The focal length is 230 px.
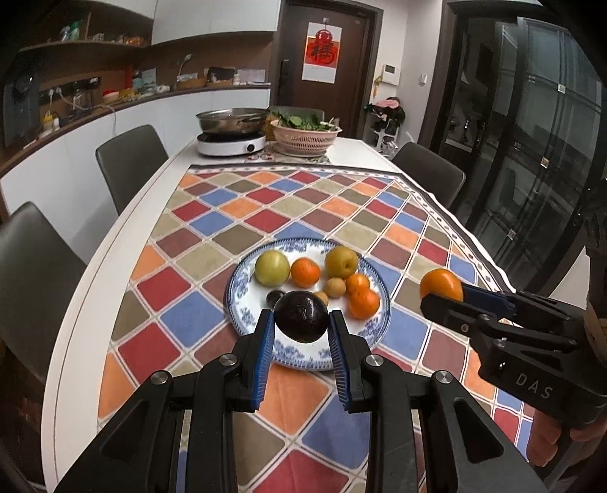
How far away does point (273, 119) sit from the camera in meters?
0.757

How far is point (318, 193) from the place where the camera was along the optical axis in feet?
1.801

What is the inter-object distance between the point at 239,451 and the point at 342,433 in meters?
0.104

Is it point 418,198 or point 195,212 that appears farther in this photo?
point 418,198

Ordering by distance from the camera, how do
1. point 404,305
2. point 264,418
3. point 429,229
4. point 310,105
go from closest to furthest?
point 264,418 < point 404,305 < point 429,229 < point 310,105

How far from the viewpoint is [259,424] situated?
18.5 centimetres

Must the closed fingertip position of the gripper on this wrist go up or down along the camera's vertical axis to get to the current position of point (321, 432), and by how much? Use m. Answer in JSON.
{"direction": "down", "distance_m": 0.139}

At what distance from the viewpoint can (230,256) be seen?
358 millimetres

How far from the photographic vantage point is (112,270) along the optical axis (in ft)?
0.981

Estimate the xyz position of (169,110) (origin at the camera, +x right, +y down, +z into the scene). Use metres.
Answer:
(-1.059, -1.184, 1.374)

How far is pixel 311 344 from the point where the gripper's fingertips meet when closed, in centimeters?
13.9

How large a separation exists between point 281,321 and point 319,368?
0.146m

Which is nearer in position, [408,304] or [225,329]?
[225,329]

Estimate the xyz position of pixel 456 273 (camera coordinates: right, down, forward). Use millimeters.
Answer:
(305, 30, 385)

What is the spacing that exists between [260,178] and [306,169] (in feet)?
0.517

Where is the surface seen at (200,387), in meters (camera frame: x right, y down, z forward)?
(-0.032, 0.042, 0.062)

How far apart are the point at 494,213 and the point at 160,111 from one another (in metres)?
2.488

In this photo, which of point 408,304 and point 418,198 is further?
point 418,198

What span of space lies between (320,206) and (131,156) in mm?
712

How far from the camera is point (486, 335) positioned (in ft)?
0.277

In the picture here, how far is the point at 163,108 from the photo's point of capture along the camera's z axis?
1.326 meters

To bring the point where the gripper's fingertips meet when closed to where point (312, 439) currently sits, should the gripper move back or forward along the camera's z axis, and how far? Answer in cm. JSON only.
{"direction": "forward", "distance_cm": 4.7}

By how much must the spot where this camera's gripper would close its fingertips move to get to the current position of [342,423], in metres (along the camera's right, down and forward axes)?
(0.043, 0.134, 0.061)

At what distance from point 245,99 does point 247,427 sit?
77.71 inches

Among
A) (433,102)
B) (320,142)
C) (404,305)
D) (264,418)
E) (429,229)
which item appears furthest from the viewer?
(433,102)

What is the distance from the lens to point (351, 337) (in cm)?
9.4

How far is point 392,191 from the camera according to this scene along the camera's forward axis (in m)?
0.622
